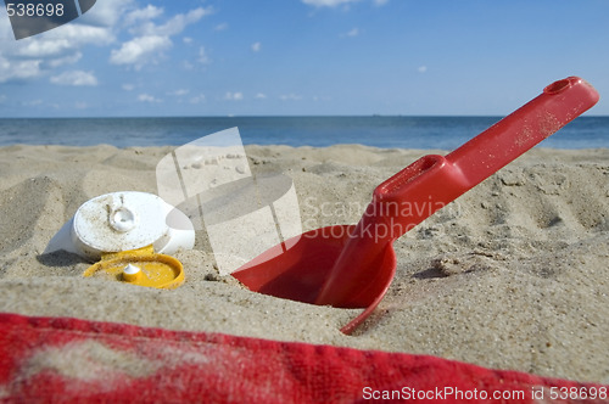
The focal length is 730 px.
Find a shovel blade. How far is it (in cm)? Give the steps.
Location: (314, 269)
Edges: (233, 273), (394, 270)
Span in pixels = sqrt((394 - 233)^2 + (273 - 270)^2) = 161 px
Physical span: about 9.0 cm
Distance from the camera = focal length * physical span / span in pixels = 730 * 9.0 / 161 = 40.8 cm
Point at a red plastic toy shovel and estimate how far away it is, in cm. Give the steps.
Location: (386, 215)
Edges: (277, 296), (587, 84)
Span in pixels = sqrt((587 - 277)^2 + (296 - 84)^2) = 376 px
Physical span: about 18.5 cm
Distance from the camera = focal length * physical span / span in pixels = 730 * 18.5 / 376 = 35.9 cm
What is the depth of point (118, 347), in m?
0.268
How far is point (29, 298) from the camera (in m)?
0.287
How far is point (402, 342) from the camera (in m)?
0.305
